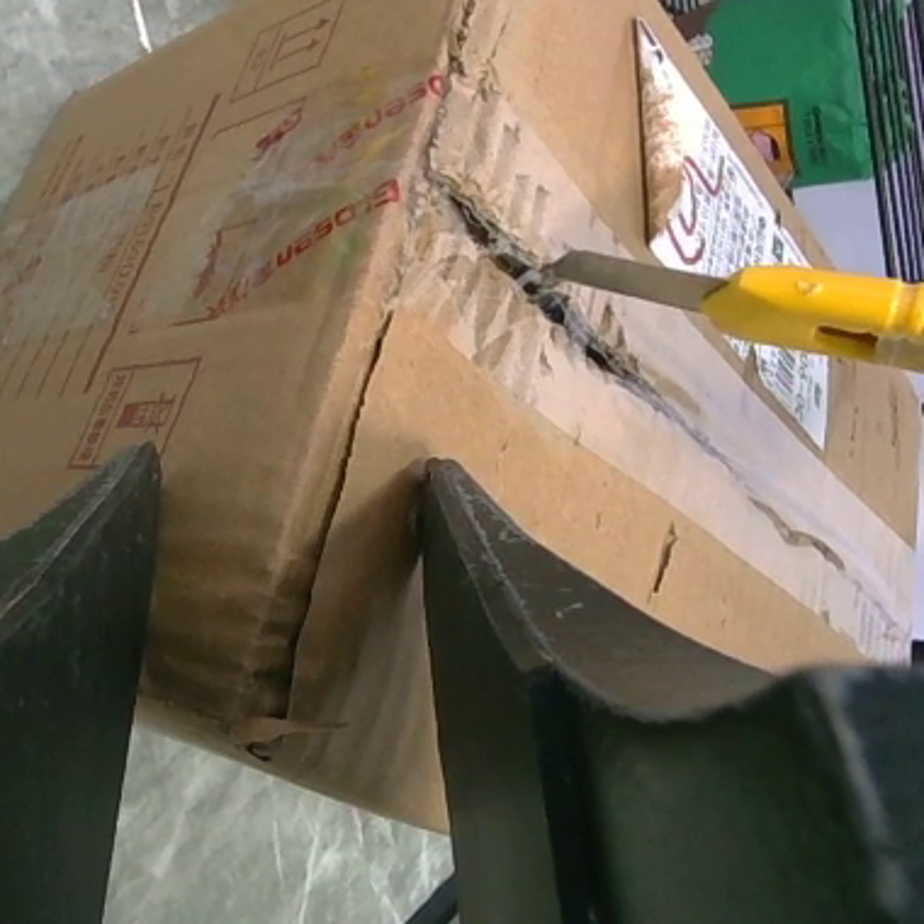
Q: To blur out the part of the box at pixel (246, 271) for privacy, which half of the image can stay sharp, right or left?
A: right
Q: If arms enter from the left and right edges of the photo and the nearer arm always does the grasp, should the left arm take the box at pixel (246, 271)?
A: yes
